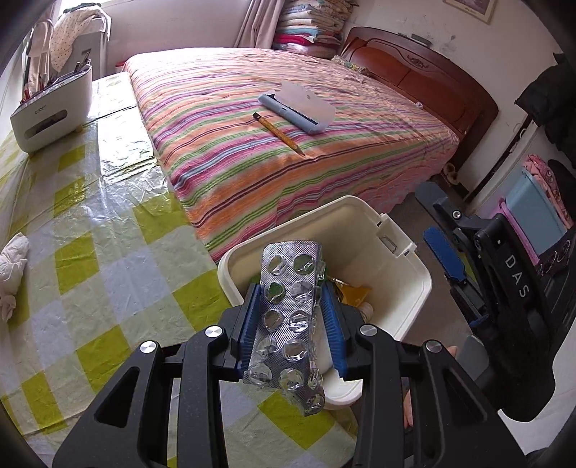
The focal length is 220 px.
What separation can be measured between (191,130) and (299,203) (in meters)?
0.218

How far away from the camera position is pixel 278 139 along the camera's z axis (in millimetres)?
338

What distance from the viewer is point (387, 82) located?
1.546 meters

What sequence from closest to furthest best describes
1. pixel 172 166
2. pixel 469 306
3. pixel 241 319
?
pixel 241 319 → pixel 469 306 → pixel 172 166

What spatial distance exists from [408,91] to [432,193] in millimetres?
2095

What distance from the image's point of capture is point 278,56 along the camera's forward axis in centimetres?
102.7

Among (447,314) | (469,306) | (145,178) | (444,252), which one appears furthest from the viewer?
(447,314)

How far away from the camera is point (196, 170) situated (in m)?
0.269

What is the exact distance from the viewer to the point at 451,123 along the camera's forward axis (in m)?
1.306

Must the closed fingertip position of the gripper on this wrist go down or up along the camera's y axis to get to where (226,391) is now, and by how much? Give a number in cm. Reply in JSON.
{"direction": "down", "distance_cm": 7.9}

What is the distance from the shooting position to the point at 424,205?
0.401 ft

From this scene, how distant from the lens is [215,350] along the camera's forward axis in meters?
0.069

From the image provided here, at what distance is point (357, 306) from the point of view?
0.319m

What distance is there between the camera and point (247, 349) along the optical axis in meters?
0.075

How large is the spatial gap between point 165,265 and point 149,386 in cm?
14.8

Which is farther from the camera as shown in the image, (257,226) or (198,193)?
(257,226)

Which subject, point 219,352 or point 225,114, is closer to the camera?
point 219,352

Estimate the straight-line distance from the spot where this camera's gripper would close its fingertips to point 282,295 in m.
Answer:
0.020

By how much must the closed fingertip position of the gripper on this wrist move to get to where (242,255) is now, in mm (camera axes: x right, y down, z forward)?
(-42, -18, 66)

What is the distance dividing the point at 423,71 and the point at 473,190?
1.177 meters

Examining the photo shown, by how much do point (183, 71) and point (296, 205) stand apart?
0.637 metres

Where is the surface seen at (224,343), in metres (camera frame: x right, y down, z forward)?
(-0.024, 0.040, 0.073)

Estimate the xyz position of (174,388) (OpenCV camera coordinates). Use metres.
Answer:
(-0.077, 0.103, 0.108)

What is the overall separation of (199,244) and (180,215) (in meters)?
0.042

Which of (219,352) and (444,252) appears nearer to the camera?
(219,352)

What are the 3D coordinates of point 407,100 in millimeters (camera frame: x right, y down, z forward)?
(962, -1104, 1371)

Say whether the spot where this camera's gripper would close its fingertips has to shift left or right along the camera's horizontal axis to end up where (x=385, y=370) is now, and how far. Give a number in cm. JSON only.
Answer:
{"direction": "right", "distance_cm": 2.9}
